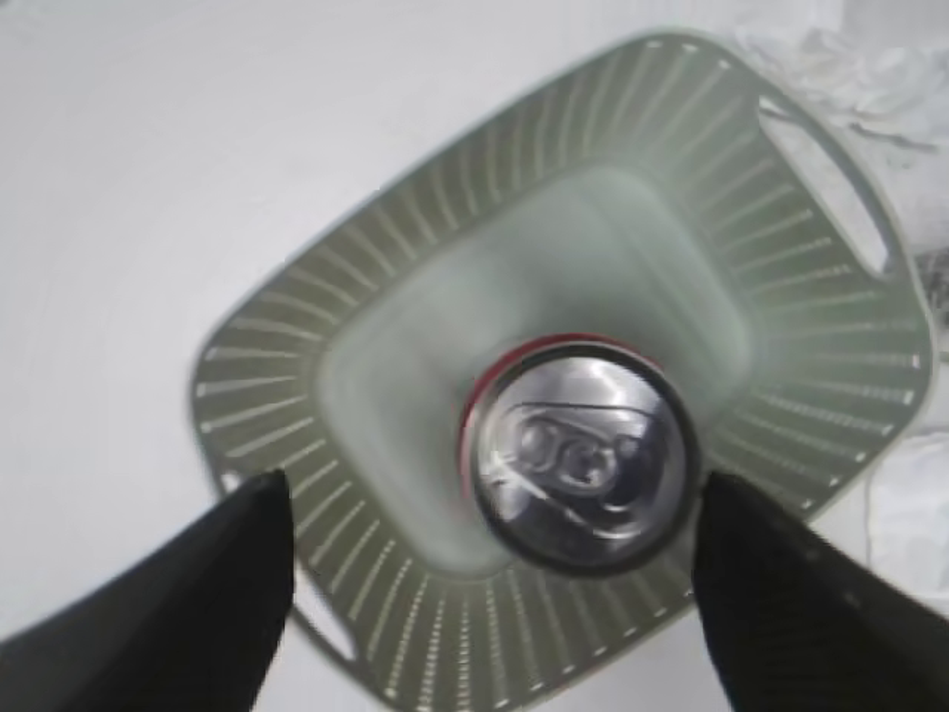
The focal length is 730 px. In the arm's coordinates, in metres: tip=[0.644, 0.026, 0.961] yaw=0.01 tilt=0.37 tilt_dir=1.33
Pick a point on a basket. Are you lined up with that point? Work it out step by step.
Basket: at (298, 373)
Going straight down, the gripper lands at: (443, 415)
Error right in the image ≈ -0.058 m
Error up in the image ≈ 0.019 m
Image right, in the arm's axes = (cos(yaw), sin(yaw)) = (cos(0.01), sin(0.01)) = (1.000, 0.010)
Image up, in the arm's axes = (-sin(yaw), cos(yaw)) = (-0.010, 1.000)
Move = error right × image right + error up × image up = -0.058 × (1.000, 0.010) + 0.019 × (-0.010, 1.000) = (-0.058, 0.018) m
New position = tip + move = (0.644, 0.026) + (-0.058, 0.018) = (0.586, 0.044) m
Distance to move = √((-0.058)² + 0.018²) = 0.061 m
Lined up (within 0.02 m)? 0.061 ≥ 0.02, so no
